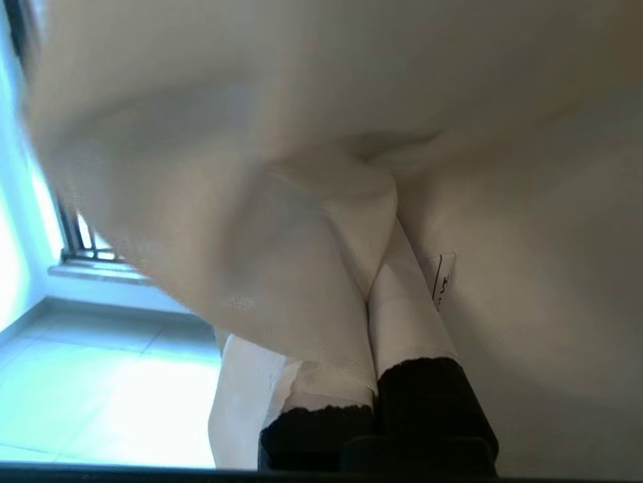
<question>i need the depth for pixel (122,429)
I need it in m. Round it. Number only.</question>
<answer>1.7</answer>
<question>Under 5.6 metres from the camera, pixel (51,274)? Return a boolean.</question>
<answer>true</answer>
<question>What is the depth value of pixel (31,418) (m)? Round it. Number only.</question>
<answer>1.7</answer>
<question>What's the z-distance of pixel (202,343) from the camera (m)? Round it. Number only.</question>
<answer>2.2</answer>
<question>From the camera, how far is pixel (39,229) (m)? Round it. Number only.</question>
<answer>2.2</answer>
